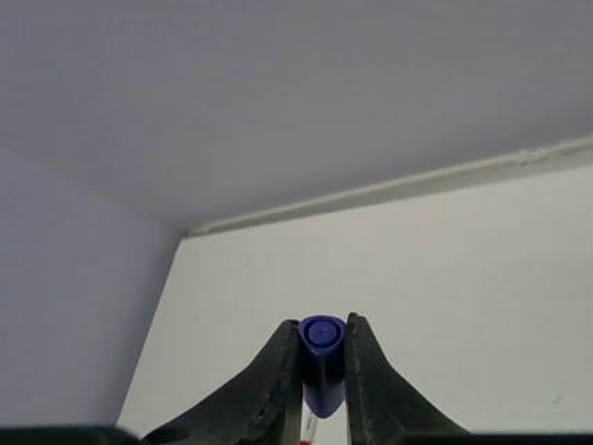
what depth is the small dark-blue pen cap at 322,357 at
Around 124 millimetres.
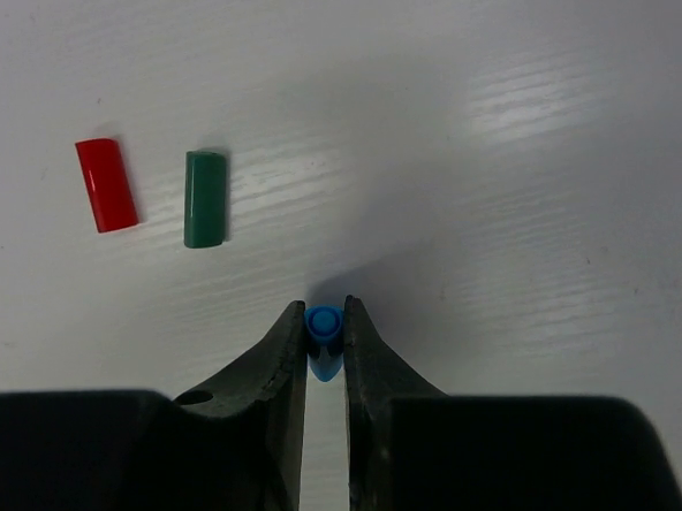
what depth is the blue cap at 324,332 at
Around 128 millimetres.
